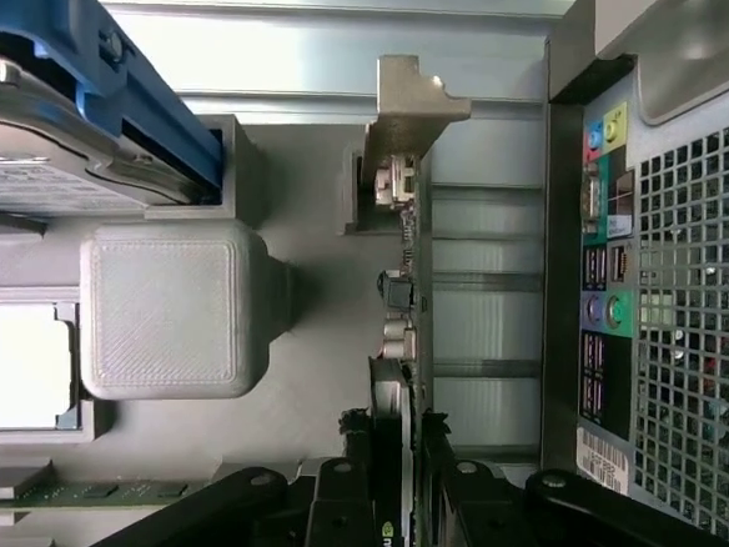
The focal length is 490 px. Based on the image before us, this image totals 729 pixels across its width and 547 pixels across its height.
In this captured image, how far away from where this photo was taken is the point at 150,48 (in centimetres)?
22.0

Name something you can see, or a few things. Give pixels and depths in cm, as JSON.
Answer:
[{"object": "gpu", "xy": [402, 294], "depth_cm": 14.8}]

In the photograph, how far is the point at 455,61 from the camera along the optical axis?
0.221 metres

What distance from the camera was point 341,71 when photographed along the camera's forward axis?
0.220 meters

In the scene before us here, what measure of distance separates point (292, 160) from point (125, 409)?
0.131 metres

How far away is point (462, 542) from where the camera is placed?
0.081m

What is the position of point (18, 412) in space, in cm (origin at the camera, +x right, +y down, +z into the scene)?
(-14.1, 5.7, 19.5)

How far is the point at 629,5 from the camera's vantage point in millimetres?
146

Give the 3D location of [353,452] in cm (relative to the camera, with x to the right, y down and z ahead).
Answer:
(-0.3, 4.5, 12.2)

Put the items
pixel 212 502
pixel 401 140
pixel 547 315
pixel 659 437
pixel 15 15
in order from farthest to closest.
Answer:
pixel 547 315 → pixel 659 437 → pixel 401 140 → pixel 212 502 → pixel 15 15

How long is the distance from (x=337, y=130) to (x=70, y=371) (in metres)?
0.150

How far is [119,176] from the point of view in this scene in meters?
0.129

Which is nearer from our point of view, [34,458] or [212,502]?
[212,502]

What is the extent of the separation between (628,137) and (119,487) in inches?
9.67

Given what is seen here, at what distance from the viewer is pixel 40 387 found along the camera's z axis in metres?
0.196

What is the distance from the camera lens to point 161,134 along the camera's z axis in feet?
0.385

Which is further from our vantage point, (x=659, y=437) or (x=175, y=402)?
(x=175, y=402)

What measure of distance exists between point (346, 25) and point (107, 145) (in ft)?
0.489
